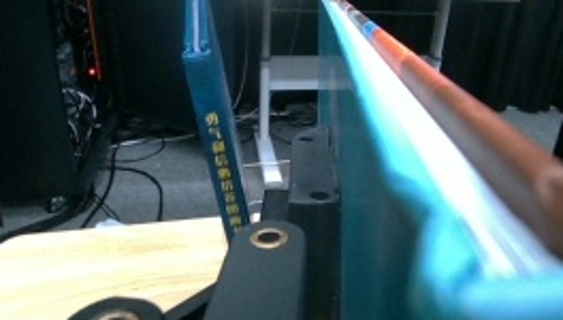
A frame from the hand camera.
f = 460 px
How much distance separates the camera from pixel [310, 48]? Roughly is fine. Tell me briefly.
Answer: Pixel [310, 48] appears at a camera distance of 6 feet.
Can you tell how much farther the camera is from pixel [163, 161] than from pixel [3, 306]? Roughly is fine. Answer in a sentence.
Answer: The depth offset of pixel [163, 161] relative to pixel [3, 306] is 5 feet.
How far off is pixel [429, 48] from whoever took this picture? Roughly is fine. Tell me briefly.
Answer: The z-distance from the camera to pixel [429, 48] is 7 feet.
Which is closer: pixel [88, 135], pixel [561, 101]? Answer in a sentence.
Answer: Of pixel [88, 135] and pixel [561, 101], nearest the camera position is pixel [88, 135].
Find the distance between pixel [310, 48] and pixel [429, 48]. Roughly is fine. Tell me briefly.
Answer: Going straight from pixel [310, 48] to pixel [429, 48] covers 2 feet.
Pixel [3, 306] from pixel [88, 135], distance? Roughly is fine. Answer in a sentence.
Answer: A string stretched from pixel [3, 306] to pixel [88, 135] would measure 5 feet.
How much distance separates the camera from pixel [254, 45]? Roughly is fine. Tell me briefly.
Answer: The scene depth at pixel [254, 45] is 6 feet.
